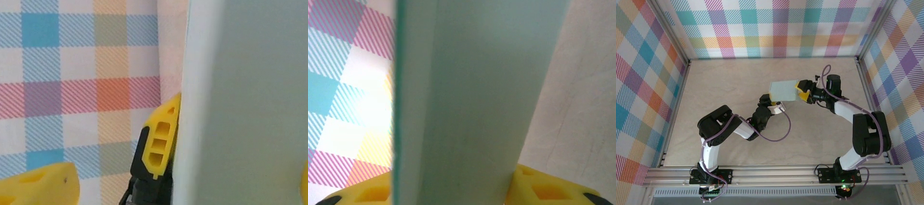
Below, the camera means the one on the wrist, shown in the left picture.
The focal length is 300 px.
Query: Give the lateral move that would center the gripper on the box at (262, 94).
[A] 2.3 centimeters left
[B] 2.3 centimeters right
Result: [B] 2.3 centimeters right
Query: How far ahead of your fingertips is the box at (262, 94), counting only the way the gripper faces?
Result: 1.2 centimeters
